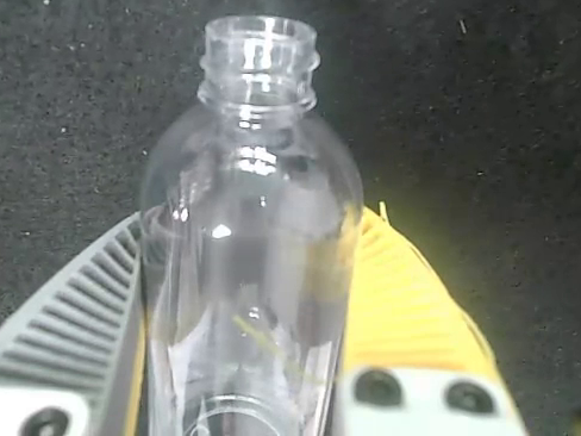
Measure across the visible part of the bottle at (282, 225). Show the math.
True span ≈ 4.5 cm
Endpoints: (142, 225), (358, 225)
Apparent span = 358 − 142 = 216 px
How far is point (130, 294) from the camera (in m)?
0.10
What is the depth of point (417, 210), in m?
0.15
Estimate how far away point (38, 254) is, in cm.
15.6
